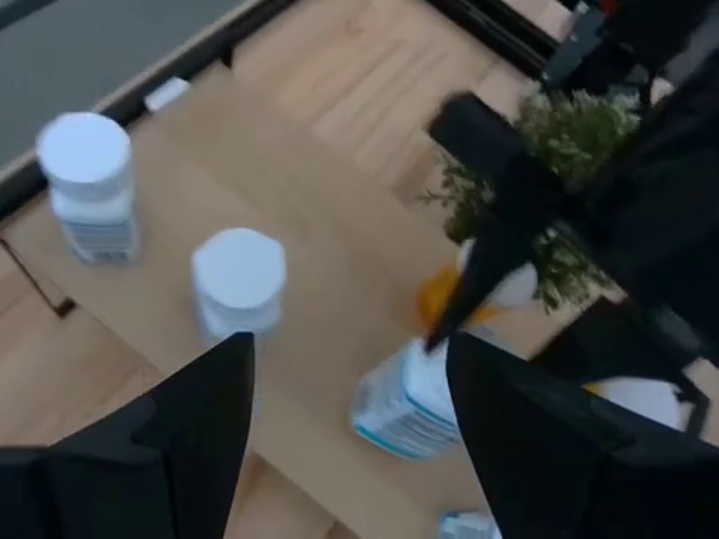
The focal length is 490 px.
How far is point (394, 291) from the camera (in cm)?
32.8
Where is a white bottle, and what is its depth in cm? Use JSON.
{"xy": [81, 141], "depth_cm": 22.3}
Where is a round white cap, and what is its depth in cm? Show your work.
Pixel: (238, 259)
Opposite edges: (193, 268), (285, 268)
Apparent span = 285 - 193 = 92 px
Real span ≈ 4.1 cm
Distance from the camera = focal length × real span / apparent span = 490 × 4.1 / 92 = 21.8 cm
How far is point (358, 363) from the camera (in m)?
0.303
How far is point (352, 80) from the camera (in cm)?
58.5
